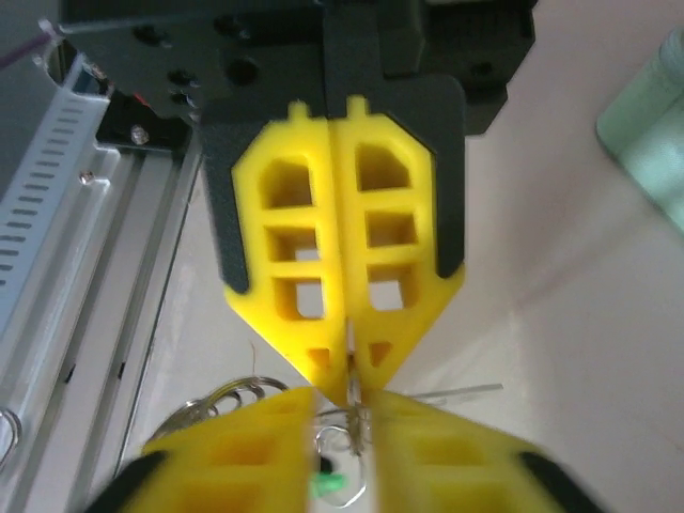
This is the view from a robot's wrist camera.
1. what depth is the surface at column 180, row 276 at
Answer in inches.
It's roughly 11.4 inches from the lens.
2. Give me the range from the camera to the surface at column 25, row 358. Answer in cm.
The surface at column 25, row 358 sits about 25.7 centimeters away.
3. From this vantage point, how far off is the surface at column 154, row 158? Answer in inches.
Approximately 13.0 inches.
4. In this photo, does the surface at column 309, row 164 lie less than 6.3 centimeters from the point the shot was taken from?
no
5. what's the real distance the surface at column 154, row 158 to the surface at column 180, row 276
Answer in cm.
About 10.7 centimeters, straight-line.
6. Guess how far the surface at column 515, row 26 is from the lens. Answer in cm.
9.9 centimeters or so.
